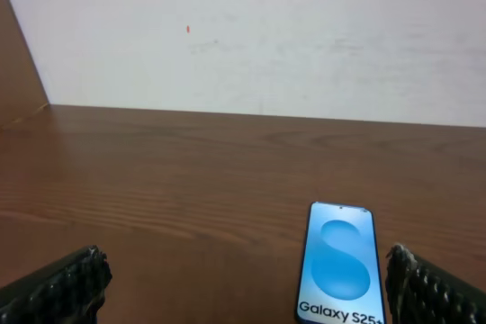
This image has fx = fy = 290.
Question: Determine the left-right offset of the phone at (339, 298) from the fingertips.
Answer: 7.9cm to the right

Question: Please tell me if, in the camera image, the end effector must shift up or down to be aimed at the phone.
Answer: Down

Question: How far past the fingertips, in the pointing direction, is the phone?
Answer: 10.8cm

